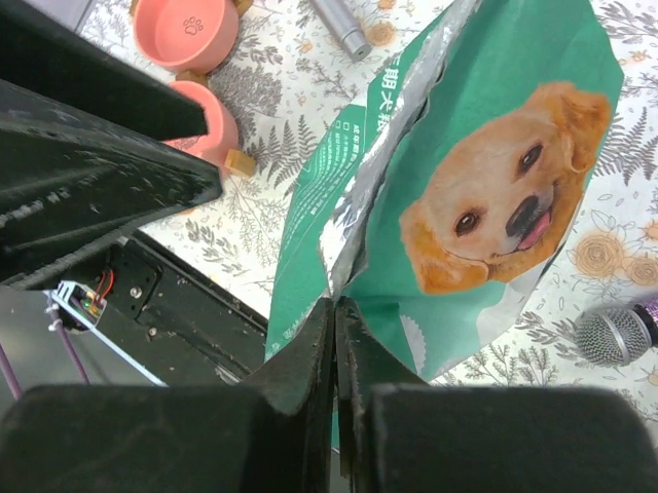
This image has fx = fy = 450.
> From the camera, how far is pixel (43, 310)? Tell me briefly.
Roughly 61.2 cm from the viewpoint.
> Quick one: depth of pixel (35, 214)? Tell me briefly.
Roughly 13.7 cm from the viewpoint.
> At what distance from the camera does pixel (101, 156) appear? Tell me briefly.
That's 13.0 cm.
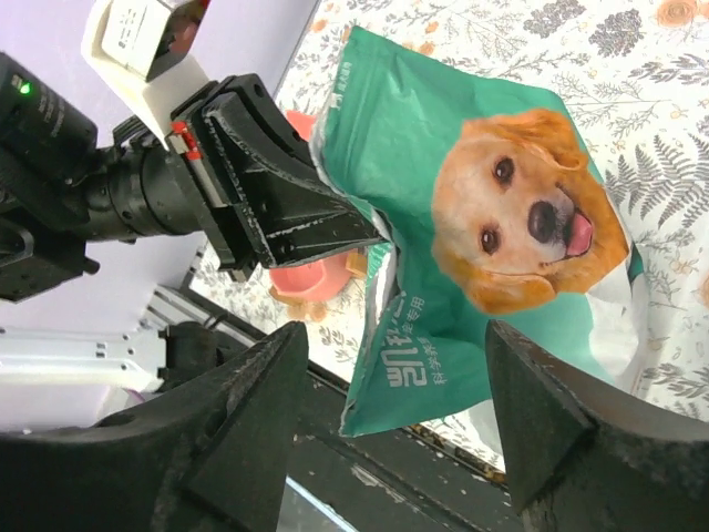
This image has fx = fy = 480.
> From the camera, how far is pixel (586, 36)? Tell me briefly.
Roughly 54.4 cm from the viewpoint.
> Quick one: depth of pixel (521, 88)? Tell me briefly.
Roughly 25.4 cm from the viewpoint.
> At what distance from the camera does pixel (665, 174) appear? Tell me briefly.
That's 44.9 cm.
